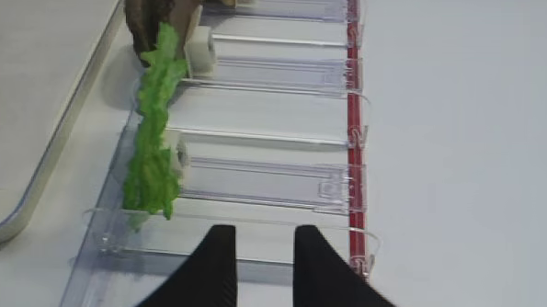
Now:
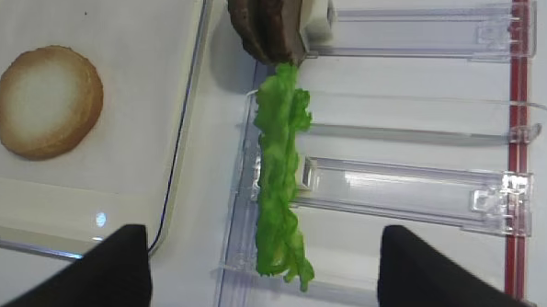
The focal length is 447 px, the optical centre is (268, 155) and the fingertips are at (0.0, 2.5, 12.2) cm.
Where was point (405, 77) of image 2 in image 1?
[270, 103]
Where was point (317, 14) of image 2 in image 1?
[199, 39]
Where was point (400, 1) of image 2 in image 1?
[267, 55]
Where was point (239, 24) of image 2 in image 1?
[132, 21]
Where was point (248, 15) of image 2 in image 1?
[141, 14]
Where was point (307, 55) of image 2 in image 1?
[190, 84]
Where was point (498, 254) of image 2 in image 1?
[344, 229]
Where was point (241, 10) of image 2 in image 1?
[135, 9]
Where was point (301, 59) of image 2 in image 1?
[185, 84]
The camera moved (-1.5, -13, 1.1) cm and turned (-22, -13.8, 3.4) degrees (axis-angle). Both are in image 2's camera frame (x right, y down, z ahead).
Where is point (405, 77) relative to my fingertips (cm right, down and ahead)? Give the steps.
Match in image 1: (270, 103)
Lens distortion: small
Corrected for the turn = (270, 103) rotated by (22, 13.8, -3.4) degrees = (380, -99)
Parallax in y = -99 - 77 = -176 px
Pixels from centre = -99 - 155 = -254 px
Depth = (focal length · move down - pixels from centre · move ahead) / parallax = (447 · (-13) - (-254) · 1.1) / (-176) = (-5811 - (-279.4)) / (-176) = -5531.6 / (-176) = 31.4 cm
Right of the camera = (x - centre x) · depth / focal length = (405 - 268) · 31.4 / 447 = 9.6 cm
Down from the camera = (y - centre y) · depth / focal length = (77 - 155) · 31.4 / 447 = -5.5 cm
From the fingertips = (right, down, depth) - fingertips = (9.6, -5.5, 31.4) - (0.0, 2.5, 12.2) = (9.6, -8.0, 19.2) cm
Between the fingers? no
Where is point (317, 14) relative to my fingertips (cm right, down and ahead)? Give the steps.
Match in image 1: (199, 39)
Lens distortion: small
Corrected for the turn = (199, 39) rotated by (22, 13.8, -3.4) degrees = (292, -172)
Parallax in y = -172 - 14 = -186 px
Pixels from centre = -172 - 155 = -327 px
Depth = (focal length · move down - pixels from centre · move ahead) / parallax = (447 · (-13) - (-327) · 1.1) / (-186) = (-5811 - (-359.7)) / (-186) = -5451.3 / (-186) = 29.3 cm
Right of the camera = (x - centre x) · depth / focal length = (317 - 268) · 29.3 / 447 = 3.2 cm
Down from the camera = (y - centre y) · depth / focal length = (14 - 155) · 29.3 / 447 = -9.2 cm
From the fingertips = (right, down, depth) - fingertips = (3.2, -9.2, 29.3) - (0.0, 2.5, 12.2) = (3.2, -11.7, 17.1) cm
Between the fingers? no
